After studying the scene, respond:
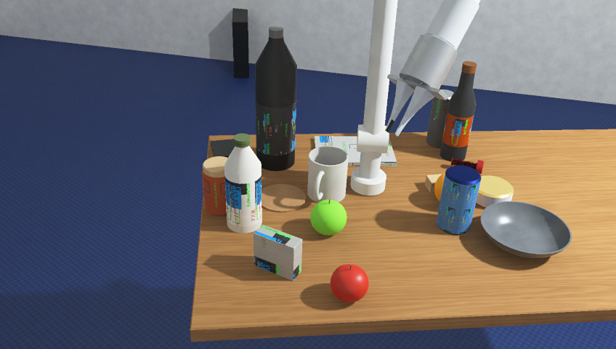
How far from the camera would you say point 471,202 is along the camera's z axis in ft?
3.594

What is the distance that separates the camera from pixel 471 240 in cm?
112.1

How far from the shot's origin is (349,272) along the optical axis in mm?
945

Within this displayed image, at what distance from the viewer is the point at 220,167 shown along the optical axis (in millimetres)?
1116

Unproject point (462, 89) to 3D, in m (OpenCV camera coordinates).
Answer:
(0.340, -0.188, 1.293)

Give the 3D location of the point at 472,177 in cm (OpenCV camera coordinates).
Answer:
(30.4, 0.5, 108.4)

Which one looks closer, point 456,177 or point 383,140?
point 456,177

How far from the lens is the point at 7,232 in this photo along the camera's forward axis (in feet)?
8.479

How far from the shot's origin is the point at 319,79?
13.665 feet

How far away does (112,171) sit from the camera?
9.975 feet

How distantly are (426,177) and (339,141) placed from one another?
9.87 inches

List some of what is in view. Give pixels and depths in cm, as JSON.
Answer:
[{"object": "bottle", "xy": [275, 103], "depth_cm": 122.4}]

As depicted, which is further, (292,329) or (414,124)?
(414,124)

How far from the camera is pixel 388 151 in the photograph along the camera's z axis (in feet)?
4.547

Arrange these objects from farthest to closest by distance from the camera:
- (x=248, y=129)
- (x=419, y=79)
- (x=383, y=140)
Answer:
(x=248, y=129) > (x=383, y=140) > (x=419, y=79)

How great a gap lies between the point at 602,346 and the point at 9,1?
15.103ft

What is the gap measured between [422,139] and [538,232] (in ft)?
1.347

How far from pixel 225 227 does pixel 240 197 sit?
9.0 cm
